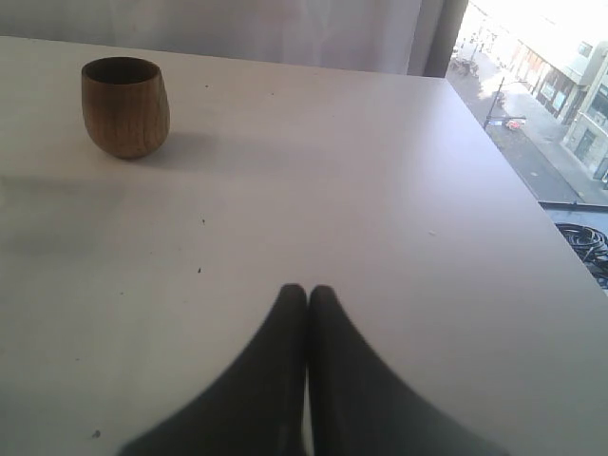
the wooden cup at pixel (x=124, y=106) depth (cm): 41.1
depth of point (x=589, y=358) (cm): 31.9
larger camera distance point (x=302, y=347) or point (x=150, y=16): point (x=150, y=16)
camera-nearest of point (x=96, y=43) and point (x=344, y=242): point (x=344, y=242)
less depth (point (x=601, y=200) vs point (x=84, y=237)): point (x=84, y=237)
